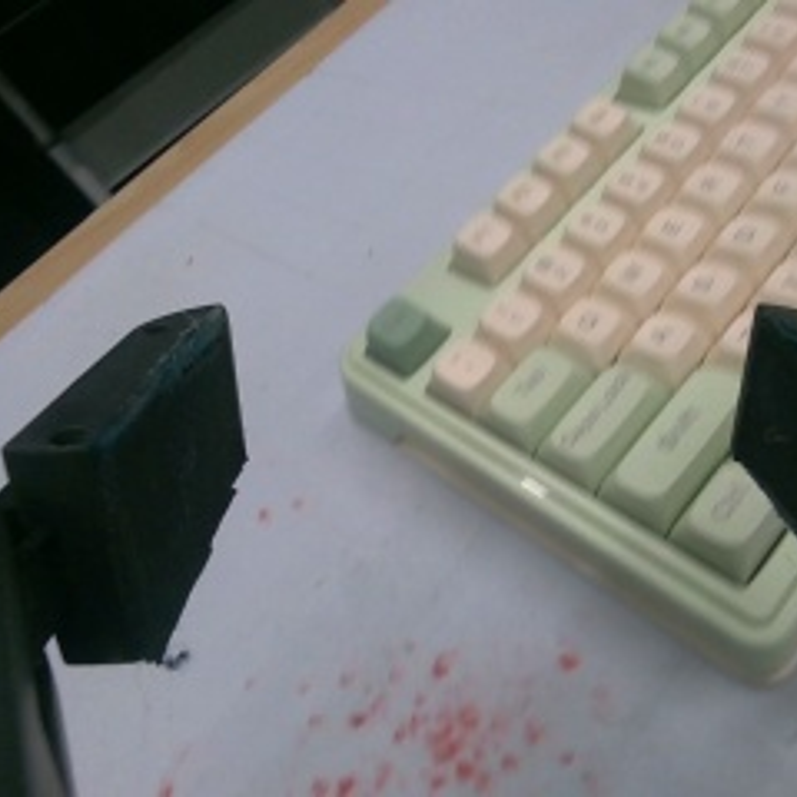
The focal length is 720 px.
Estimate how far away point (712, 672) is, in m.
0.16
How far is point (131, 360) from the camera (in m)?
0.09
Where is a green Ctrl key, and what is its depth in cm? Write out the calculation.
Location: (406, 333)
Edges: (384, 363), (420, 311)
Apparent span = sqrt((420 - 384)^2 + (363 - 311)^2) = 63 px
Actual span ≈ 1.8 cm
Distance from the camera = focal length * actual span / apparent span = 720 * 1.8 / 63 = 20.6 cm
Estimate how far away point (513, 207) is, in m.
0.21
